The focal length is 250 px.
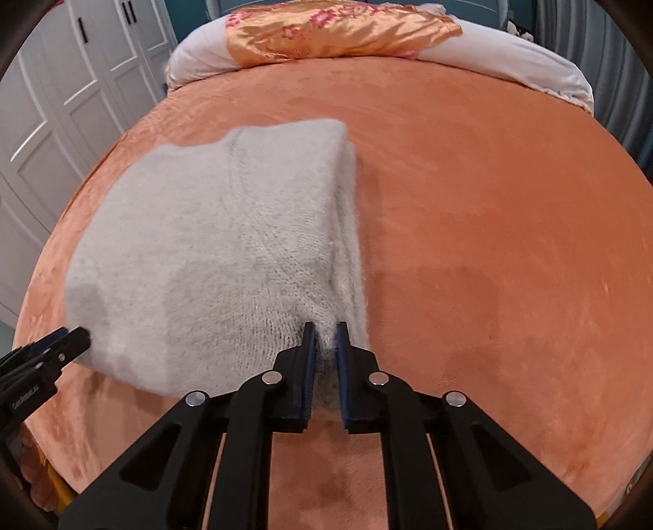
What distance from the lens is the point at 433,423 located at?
0.063 m

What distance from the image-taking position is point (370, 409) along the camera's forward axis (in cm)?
6.7

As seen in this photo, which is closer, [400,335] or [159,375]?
[159,375]

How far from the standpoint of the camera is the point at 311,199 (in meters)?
0.142

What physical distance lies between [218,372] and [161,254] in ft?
0.284

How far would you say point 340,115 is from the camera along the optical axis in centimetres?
31.6

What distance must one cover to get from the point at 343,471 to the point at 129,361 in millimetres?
146

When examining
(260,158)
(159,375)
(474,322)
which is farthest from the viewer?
(260,158)

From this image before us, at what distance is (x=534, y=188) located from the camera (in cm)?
20.6

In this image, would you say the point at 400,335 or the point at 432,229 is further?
the point at 432,229

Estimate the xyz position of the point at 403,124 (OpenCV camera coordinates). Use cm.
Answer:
(10.3, -18.6, 28.6)

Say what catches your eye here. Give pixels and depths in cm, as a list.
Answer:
- orange cover (489,203): 19.9 cm

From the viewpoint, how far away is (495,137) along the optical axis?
0.264m

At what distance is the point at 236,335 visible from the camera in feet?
0.375

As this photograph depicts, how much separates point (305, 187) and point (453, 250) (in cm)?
12.0

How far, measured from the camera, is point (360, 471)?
10.7cm

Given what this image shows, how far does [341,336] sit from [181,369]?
0.089 m

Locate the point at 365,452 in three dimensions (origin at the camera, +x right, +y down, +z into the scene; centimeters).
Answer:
(2.2, 10.7, 11.4)
